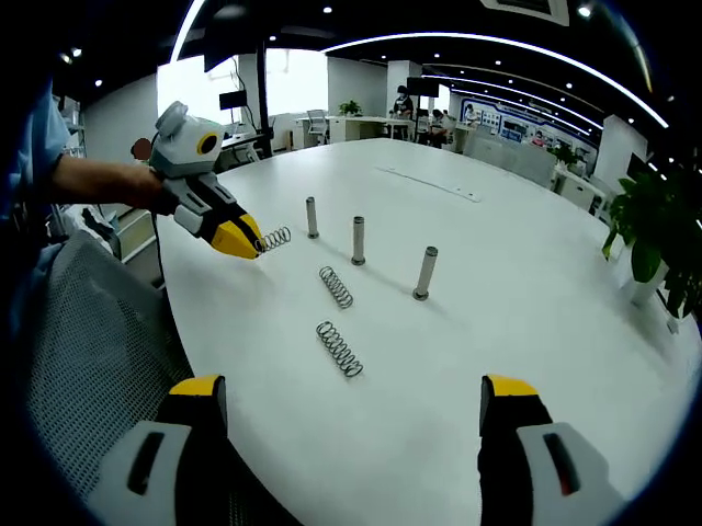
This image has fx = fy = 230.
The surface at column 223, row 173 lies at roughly 659 millimetres from the camera.
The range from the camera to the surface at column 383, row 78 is 4356 millimetres.
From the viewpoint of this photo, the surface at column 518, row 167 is 752 millimetres away.
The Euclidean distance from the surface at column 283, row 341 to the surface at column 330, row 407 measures 73 millimetres.
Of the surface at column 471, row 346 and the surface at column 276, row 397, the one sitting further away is the surface at column 471, row 346.
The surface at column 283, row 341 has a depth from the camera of 191 millimetres.
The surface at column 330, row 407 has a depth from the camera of 147 millimetres.
